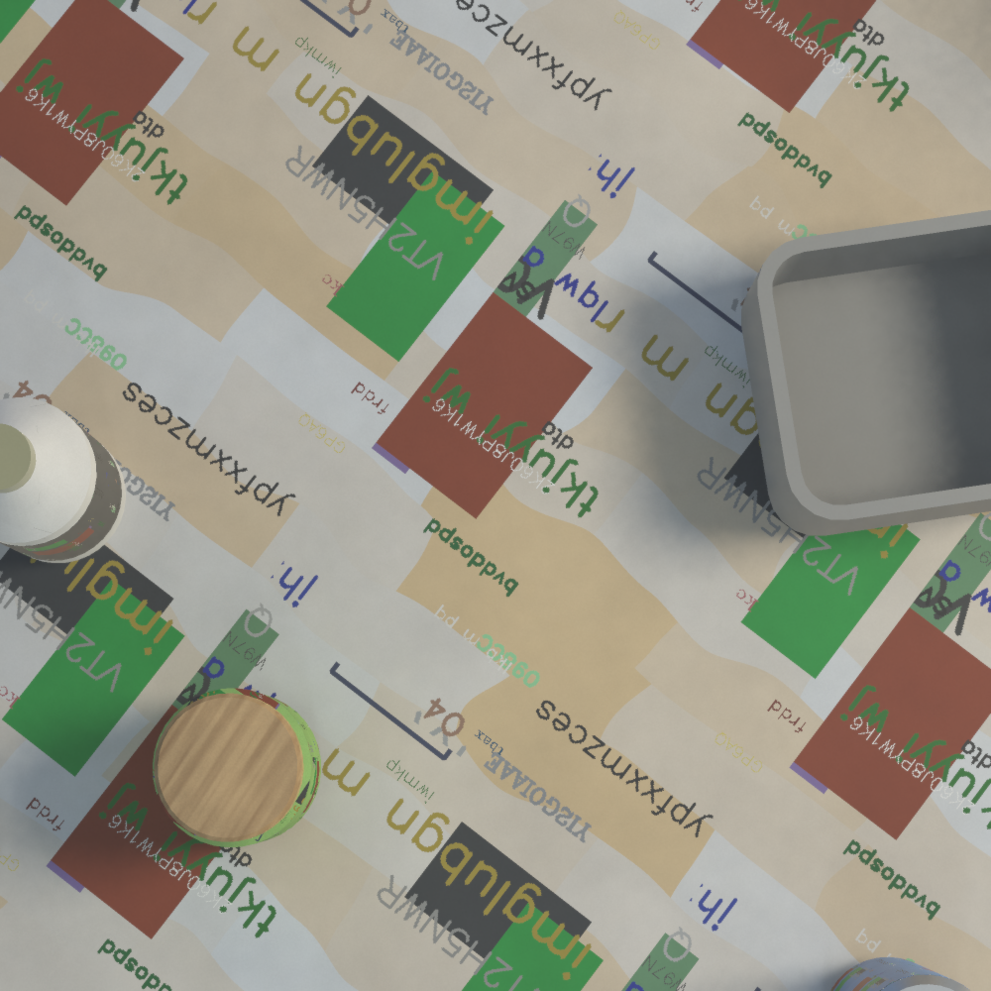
[request] Compute the depth of point [951, 465] in camera coordinates.
[reply] Maybe 132 centimeters.
[request] Give the 3D distance separating the jar at [236, 767] and point [766, 353].
[reply] Around 32 centimeters.
[request] Checking: how far is the jar at [236, 767] from my camera right now?
[reply] Looks like 120 centimeters.
